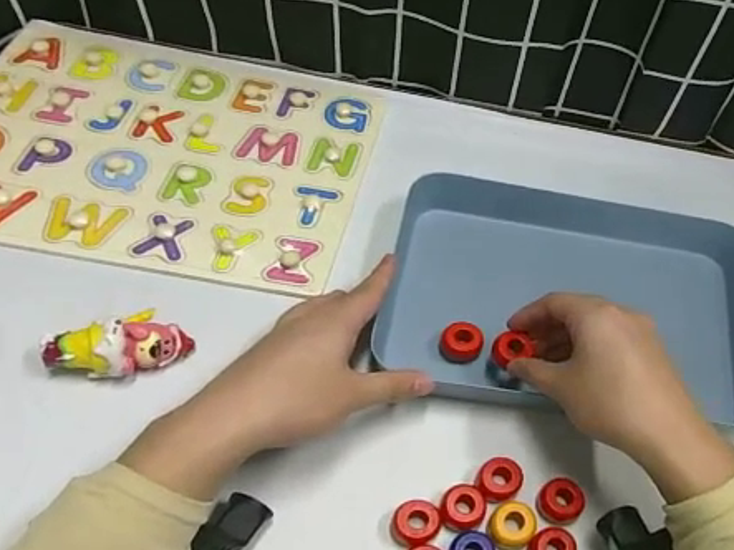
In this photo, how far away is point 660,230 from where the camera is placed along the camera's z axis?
59.1 centimetres

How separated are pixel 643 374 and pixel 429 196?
25.4cm

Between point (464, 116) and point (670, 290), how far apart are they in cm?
24.0

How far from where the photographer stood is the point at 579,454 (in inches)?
19.92

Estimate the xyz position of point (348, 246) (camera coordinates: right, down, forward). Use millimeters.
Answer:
(-12, -23, 591)

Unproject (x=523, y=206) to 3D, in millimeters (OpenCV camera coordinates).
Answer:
(121, -59, 603)

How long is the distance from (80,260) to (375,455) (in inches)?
9.70

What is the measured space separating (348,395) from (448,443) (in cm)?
10.3

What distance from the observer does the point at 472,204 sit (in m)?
0.603

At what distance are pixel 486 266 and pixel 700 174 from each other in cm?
22.4

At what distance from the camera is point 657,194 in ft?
2.005

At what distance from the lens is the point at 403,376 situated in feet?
1.547

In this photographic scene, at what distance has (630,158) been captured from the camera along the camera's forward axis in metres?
0.649

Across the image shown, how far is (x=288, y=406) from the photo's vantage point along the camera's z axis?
418 mm

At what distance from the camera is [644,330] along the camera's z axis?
1.400 feet

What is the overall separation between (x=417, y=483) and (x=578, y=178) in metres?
0.295

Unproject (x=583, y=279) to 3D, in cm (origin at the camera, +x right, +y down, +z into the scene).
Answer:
(16.1, 0.4, 57.4)

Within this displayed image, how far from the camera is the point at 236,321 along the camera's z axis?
1.830 feet
